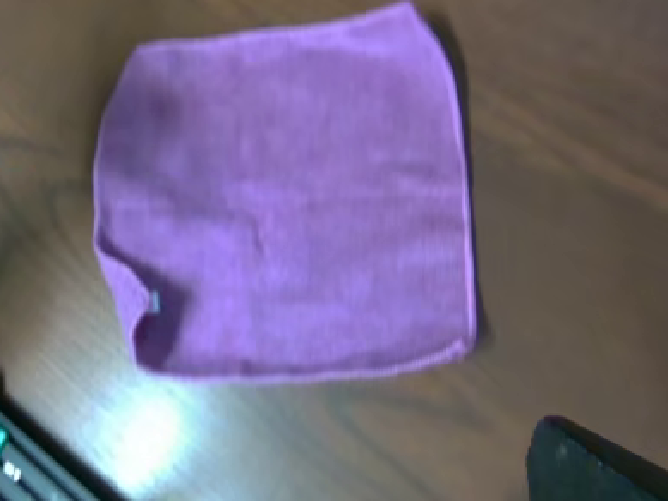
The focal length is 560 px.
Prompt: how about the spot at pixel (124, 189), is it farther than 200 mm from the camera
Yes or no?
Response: yes

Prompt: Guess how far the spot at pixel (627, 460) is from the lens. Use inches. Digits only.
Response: 3.2

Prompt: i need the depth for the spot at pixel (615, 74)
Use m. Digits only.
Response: 0.433

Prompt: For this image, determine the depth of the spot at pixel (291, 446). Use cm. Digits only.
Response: 40.5

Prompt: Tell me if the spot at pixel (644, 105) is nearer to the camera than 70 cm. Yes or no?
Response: yes

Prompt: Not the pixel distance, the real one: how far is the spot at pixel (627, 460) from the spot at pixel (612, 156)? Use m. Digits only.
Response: 0.385

